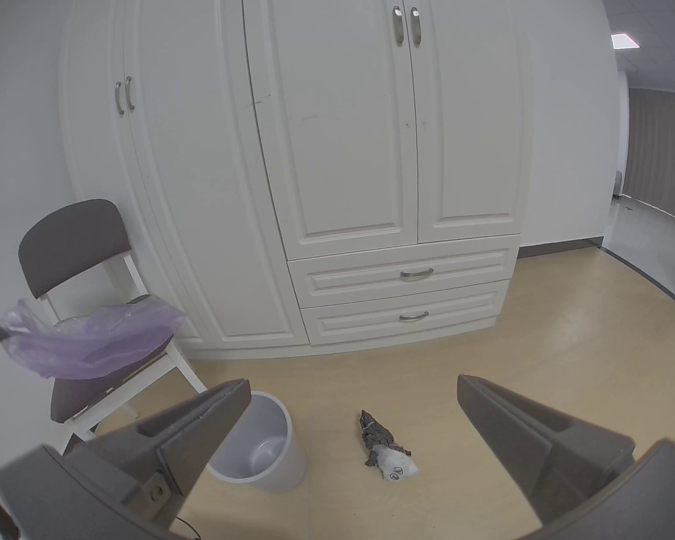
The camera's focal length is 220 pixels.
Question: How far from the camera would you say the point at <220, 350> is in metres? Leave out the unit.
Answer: 0.887

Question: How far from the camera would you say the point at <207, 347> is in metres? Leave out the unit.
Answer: 0.867

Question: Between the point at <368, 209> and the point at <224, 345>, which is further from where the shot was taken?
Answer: point at <224, 345>

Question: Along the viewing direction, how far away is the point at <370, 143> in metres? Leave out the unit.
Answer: 0.519

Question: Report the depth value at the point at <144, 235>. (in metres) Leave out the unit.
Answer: 0.615

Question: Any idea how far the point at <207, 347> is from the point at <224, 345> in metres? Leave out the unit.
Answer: 0.091

